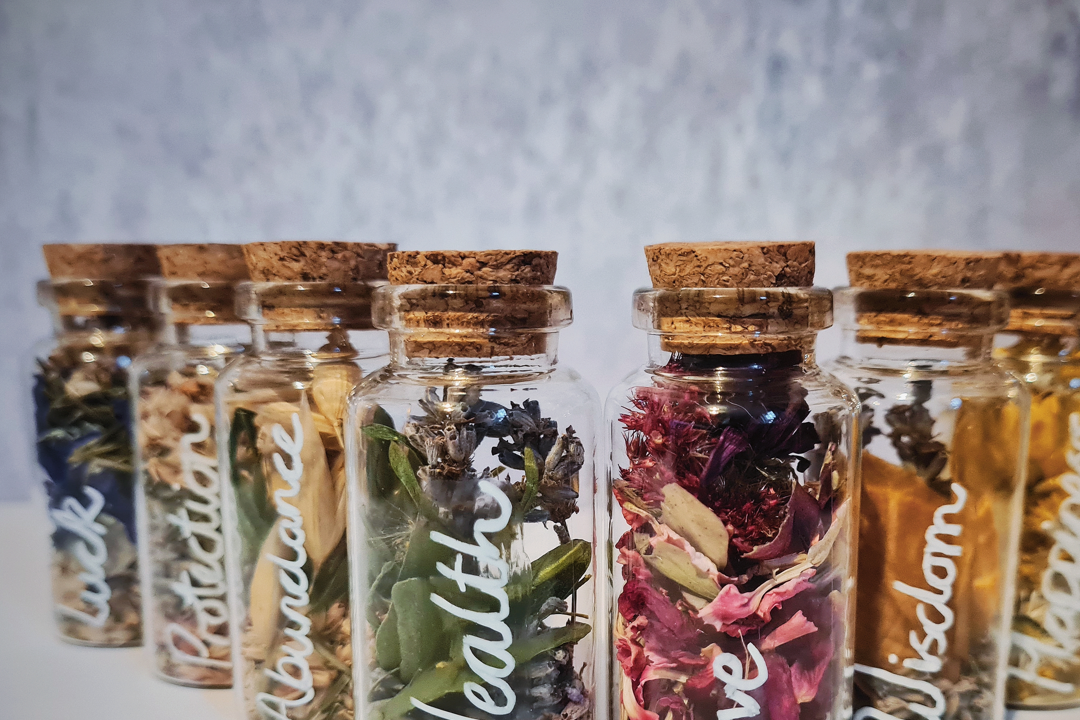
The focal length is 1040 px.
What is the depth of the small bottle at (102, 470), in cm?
17.5
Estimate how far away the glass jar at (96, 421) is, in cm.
17.5
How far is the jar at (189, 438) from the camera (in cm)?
15.8
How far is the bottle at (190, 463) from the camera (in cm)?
15.8
